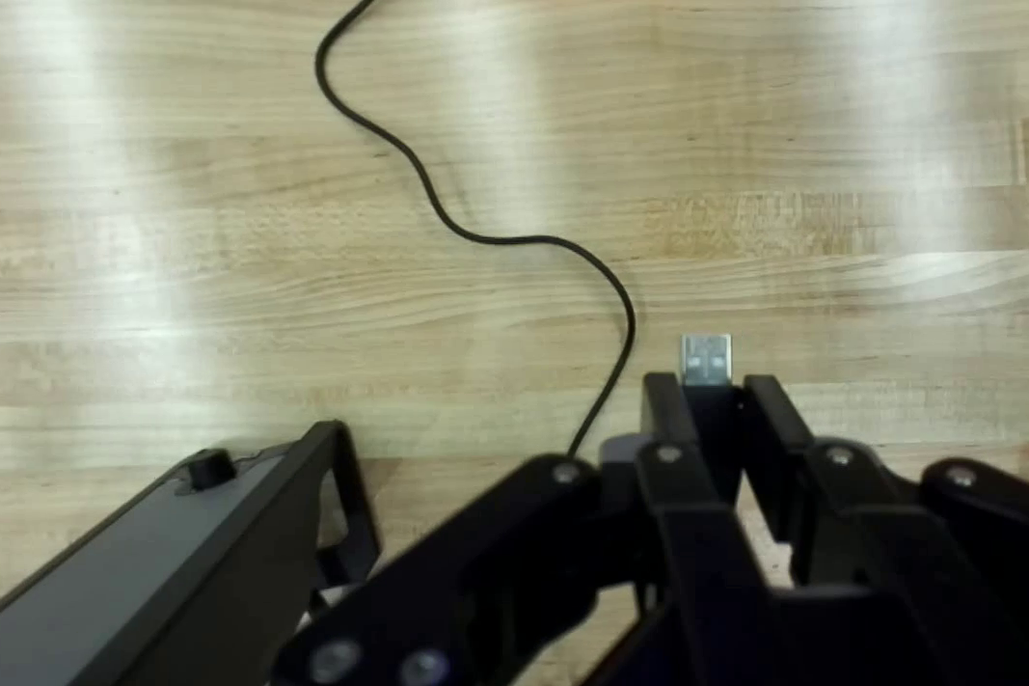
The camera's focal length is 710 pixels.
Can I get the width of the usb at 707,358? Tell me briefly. Roughly 1.2 cm.
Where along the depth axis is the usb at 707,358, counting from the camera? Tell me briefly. About 17.1 cm.
